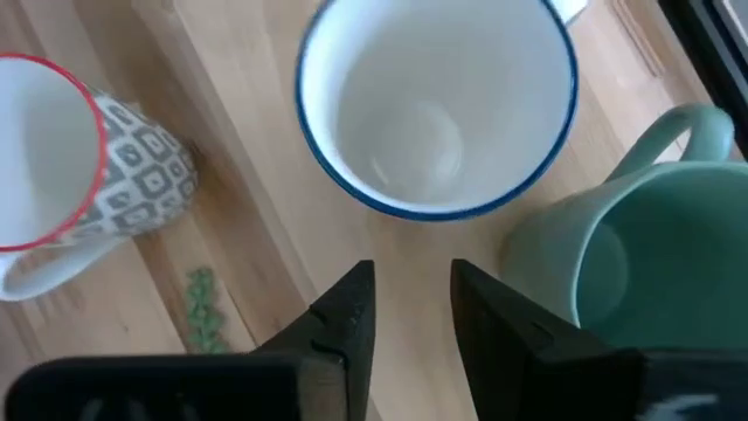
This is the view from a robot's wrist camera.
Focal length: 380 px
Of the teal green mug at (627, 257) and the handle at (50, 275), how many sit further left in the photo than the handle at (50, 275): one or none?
none
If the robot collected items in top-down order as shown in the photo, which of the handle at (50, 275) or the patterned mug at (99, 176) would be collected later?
the handle
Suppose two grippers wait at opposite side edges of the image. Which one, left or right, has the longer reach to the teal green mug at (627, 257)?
left
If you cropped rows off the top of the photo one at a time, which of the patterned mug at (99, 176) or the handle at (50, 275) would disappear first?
the patterned mug
